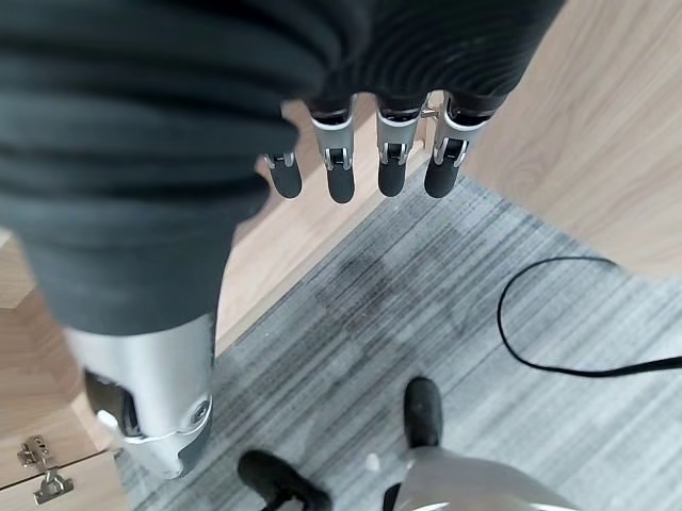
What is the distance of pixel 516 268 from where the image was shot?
1.974ft

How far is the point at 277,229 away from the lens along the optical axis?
0.638 m

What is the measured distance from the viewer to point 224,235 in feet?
0.204

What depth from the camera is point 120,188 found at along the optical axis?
4.6 cm

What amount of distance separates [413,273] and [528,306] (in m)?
0.200

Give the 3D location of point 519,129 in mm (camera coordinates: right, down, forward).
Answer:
(251, -182, 434)

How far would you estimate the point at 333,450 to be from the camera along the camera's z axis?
620mm

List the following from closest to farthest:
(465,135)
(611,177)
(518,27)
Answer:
(518,27) → (465,135) → (611,177)

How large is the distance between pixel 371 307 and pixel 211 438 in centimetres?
40.9

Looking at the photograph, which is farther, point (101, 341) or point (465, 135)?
point (465, 135)

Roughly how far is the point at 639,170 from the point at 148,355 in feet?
1.657

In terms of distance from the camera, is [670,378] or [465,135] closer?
[465,135]

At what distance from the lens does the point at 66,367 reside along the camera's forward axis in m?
0.647

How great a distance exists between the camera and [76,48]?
3.7 cm

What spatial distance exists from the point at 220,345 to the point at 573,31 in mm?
653

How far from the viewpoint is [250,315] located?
2.113ft

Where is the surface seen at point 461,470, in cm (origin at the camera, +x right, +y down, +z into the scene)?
(12.6, 18.2, 30.9)

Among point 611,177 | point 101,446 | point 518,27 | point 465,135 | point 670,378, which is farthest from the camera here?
point 101,446

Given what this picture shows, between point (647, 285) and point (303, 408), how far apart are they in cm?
62.8

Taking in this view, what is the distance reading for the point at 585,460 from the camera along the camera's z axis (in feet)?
1.766

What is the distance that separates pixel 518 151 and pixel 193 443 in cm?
52.8

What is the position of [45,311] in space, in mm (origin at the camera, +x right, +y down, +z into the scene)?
(-552, 80, 670)
